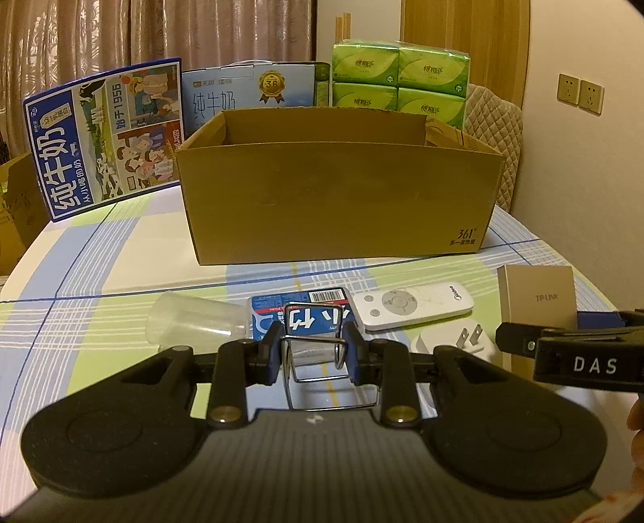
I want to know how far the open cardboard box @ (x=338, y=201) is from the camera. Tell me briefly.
Close to 274 mm.
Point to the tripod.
I don't see the tripod anywhere in the frame.
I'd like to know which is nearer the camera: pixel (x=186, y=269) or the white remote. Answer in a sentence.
Pretty sure it's the white remote.
